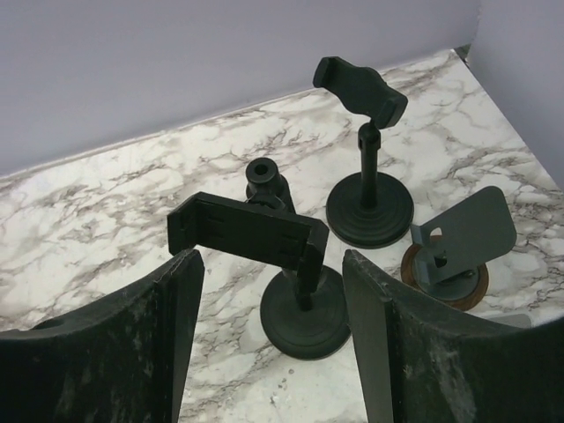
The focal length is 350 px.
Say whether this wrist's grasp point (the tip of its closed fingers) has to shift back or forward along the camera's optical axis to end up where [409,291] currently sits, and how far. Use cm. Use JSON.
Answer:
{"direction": "back", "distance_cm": 5.4}

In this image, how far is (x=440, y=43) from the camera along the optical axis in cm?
58.7

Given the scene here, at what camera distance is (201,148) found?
0.58m

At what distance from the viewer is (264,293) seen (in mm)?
420

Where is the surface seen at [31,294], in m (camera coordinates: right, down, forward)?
(-0.371, 0.118, 0.499)

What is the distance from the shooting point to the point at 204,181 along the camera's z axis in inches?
21.45

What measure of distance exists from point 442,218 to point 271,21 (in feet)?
1.23

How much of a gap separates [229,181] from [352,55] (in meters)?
0.30

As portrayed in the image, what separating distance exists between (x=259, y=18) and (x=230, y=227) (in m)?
0.44

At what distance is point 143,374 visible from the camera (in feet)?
0.29

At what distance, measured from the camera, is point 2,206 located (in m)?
0.61

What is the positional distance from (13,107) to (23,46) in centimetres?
12.1

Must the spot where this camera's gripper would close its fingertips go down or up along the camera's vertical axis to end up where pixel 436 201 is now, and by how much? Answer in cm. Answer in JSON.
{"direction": "up", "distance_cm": 3.6}

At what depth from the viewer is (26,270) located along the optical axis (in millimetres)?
524

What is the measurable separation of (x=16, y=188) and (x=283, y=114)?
508 millimetres

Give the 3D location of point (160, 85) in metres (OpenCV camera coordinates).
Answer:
(-0.203, -0.211, 0.562)

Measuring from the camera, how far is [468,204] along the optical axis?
0.33m

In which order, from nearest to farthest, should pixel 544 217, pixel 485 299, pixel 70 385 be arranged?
1. pixel 70 385
2. pixel 485 299
3. pixel 544 217

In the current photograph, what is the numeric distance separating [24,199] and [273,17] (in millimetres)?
530

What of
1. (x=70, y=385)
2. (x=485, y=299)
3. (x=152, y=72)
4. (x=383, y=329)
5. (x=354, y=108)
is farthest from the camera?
(x=152, y=72)

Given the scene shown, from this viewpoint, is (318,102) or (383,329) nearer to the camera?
(383,329)

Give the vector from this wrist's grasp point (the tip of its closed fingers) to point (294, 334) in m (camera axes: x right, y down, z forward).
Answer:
(0.017, 0.114, 0.234)

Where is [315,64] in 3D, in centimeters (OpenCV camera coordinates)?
(5.1, -25.2, 58.1)

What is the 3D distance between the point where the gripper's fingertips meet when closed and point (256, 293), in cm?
29.7

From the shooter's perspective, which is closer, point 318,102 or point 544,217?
point 544,217

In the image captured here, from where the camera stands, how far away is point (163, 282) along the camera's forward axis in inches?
4.12

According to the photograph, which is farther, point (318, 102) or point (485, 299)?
point (318, 102)
